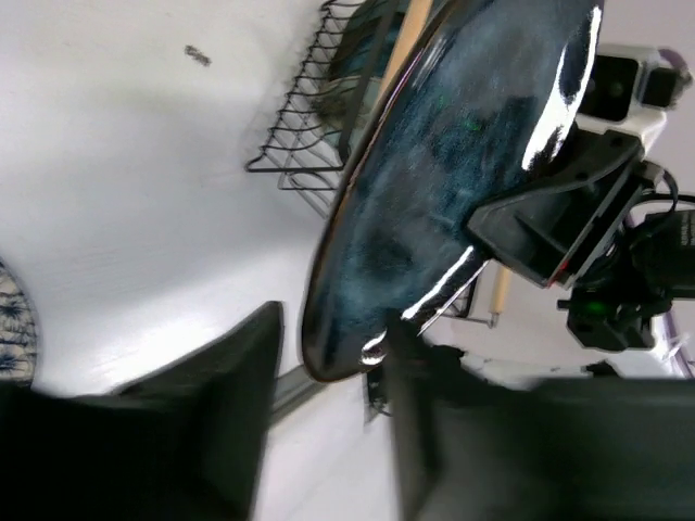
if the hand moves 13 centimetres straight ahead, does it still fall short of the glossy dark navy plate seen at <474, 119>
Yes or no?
no
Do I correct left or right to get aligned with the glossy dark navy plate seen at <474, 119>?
Right, judging by the image.
